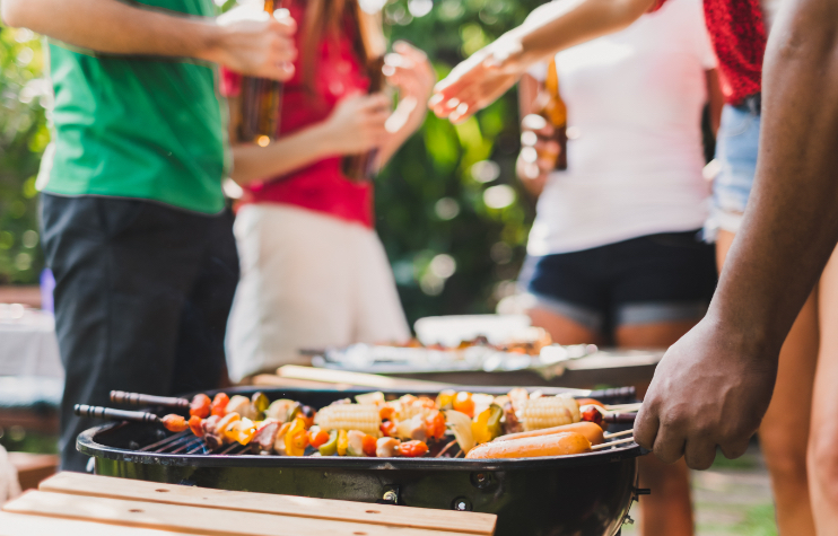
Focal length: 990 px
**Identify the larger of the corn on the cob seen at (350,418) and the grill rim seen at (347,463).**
grill rim

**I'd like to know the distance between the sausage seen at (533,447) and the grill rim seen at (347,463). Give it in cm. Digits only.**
15.9

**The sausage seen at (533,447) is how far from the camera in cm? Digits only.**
83.9

